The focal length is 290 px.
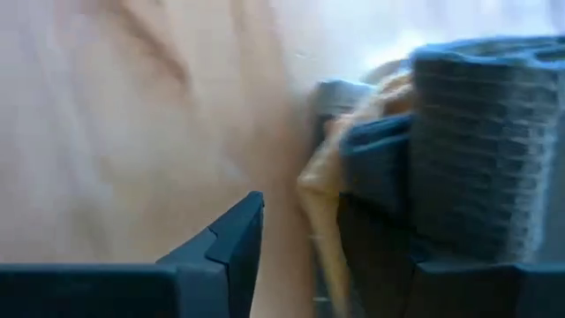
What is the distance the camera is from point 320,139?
0.15 m

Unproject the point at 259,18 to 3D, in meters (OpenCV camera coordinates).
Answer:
(-0.011, -0.071, 0.143)

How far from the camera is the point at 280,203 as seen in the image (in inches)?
5.66

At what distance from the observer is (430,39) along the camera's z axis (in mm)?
191

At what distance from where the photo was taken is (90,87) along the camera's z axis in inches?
4.45

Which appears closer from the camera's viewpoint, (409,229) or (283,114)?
(409,229)

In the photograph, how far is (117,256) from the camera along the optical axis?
0.12m

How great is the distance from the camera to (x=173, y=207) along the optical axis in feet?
0.41

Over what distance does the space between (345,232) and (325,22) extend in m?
0.12

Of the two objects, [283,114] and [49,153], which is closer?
[49,153]

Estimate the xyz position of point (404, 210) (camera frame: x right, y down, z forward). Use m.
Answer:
(0.036, 0.015, 0.084)

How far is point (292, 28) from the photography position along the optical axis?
15.1 cm

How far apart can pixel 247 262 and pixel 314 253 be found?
0.267 feet

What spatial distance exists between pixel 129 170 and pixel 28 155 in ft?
0.11

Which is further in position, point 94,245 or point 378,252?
point 94,245

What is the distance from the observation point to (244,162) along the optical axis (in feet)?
0.45

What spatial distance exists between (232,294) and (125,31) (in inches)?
4.51
